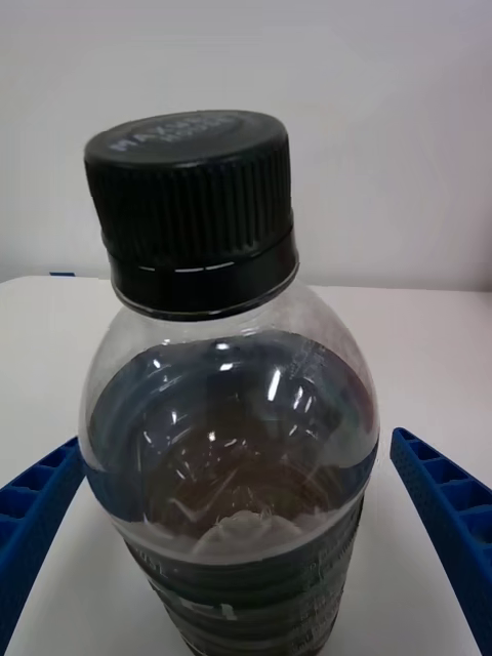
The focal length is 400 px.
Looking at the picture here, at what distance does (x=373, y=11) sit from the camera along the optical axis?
0.784ft

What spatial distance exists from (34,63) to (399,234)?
305 millimetres

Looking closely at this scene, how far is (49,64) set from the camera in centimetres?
29.2

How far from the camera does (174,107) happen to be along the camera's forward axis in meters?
0.296

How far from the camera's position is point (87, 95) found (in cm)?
30.2

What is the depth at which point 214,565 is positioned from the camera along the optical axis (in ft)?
0.264

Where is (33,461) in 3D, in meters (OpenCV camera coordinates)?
(-0.125, 0.078, 0.236)

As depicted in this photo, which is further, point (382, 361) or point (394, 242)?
point (394, 242)

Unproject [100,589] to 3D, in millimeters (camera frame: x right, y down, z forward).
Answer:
(-64, 116, 178)

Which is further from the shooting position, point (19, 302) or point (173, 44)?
point (19, 302)

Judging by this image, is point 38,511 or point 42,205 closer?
point 38,511

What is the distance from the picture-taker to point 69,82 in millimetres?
298

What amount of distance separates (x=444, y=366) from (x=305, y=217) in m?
0.156

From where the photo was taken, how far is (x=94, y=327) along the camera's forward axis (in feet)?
1.110

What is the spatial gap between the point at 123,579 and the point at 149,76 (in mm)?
312

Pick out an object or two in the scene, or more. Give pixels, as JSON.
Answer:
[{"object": "upright PET bottle", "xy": [231, 410]}]

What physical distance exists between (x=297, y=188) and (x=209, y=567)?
0.950 ft

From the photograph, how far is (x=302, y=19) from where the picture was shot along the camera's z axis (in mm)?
248
